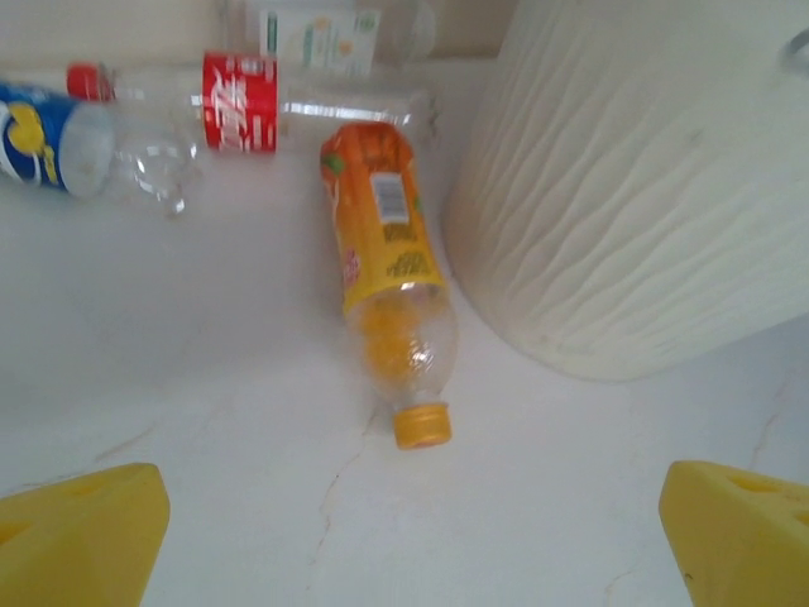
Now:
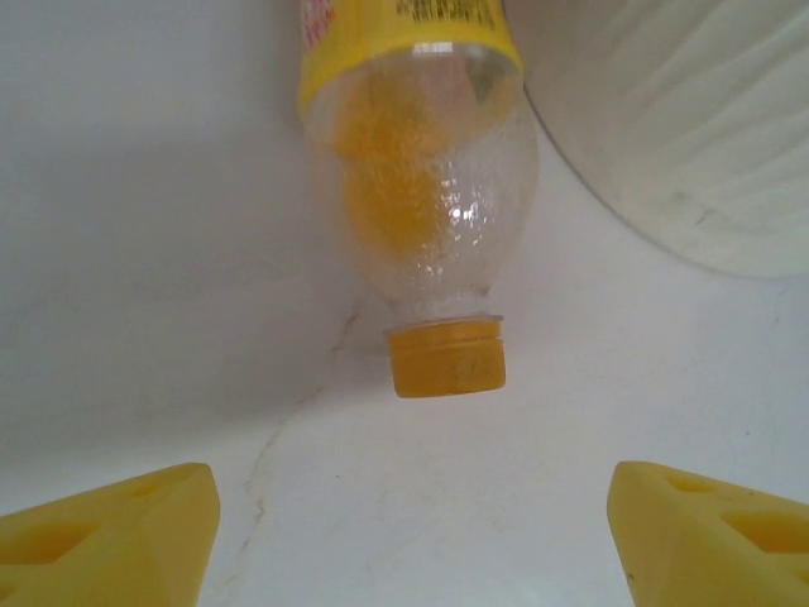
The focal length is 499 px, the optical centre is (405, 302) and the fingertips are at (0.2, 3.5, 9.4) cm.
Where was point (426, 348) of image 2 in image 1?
[410, 420]
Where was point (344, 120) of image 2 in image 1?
[364, 318]
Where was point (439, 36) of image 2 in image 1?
[405, 281]
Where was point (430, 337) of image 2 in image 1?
[411, 414]
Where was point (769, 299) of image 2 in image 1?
[625, 393]
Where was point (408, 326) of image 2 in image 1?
[400, 410]
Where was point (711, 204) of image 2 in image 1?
[558, 340]
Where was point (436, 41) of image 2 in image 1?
[404, 283]
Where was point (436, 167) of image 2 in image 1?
[408, 335]
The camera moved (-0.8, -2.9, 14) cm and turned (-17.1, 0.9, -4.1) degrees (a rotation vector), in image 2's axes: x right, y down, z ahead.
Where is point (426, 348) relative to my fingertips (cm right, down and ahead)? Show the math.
In image 1: (410, 420)
Lens distortion: small
Without the rotation = (410, 420) rotated by (17.1, -0.9, 4.1) degrees = (399, 269)
Disparity in y = 269 − 348 = -79 px
Pixels from centre = 269 − 302 = -33 px
Depth = (focal length × move down − pixels from centre × move ahead) / disparity = (499 × (-2.9) − (-33) × 14) / (-79) = (-1447.1 − (-462)) / (-79) = -985.1 / (-79) = 12.5 cm
Right of the camera = (x − centre x) × depth / focal length = (426 − 405) × 12.5 / 499 = 0.5 cm
Down from the camera = (y − centre y) × depth / focal length = (348 − 302) × 12.5 / 499 = 1.2 cm
From the fingertips = (right, down, depth) − fingertips = (0.5, 1.2, 12.5) − (0.2, 3.5, 9.4) = (0.3, -2.3, 3.1) cm
Between the fingers? no
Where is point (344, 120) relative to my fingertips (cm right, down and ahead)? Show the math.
In image 1: (364, 318)
Lens distortion: small
Without the rotation = (364, 318) rotated by (17.1, -0.9, 4.1) degrees = (359, 162)
Disparity in y = 162 − 120 = 42 px
Pixels from centre = 162 − 302 = -140 px
Depth = (focal length × move down − pixels from centre × move ahead) / disparity = (499 × (-2.9) − (-140) × 14) / 42 = (-1447.1 − (-1960)) / 42 = 512.9 / 42 = 12.2 cm
Right of the camera = (x − centre x) × depth / focal length = (344 − 405) × 12.2 / 499 = -1.5 cm
Down from the camera = (y − centre y) × depth / focal length = (120 − 302) × 12.2 / 499 = -4.4 cm
From the fingertips = (right, down, depth) − fingertips = (-1.5, -4.4, 12.2) − (0.2, 3.5, 9.4) = (-1.7, -7.9, 2.8) cm
Between the fingers? no
